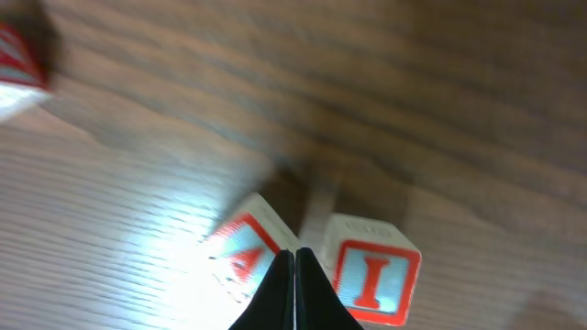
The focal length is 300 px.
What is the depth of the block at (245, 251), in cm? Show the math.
Actual span ≈ 3.4 cm
Edges: (218, 279), (279, 218)
Apparent span = √((279 − 218)² + (279 − 218)²) = 86 px
Depth = focal length × actual span / apparent span = 300 × 3.4 / 86 = 11.9 cm
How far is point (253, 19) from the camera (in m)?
0.12
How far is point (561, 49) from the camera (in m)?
0.12
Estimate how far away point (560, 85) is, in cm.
12.6
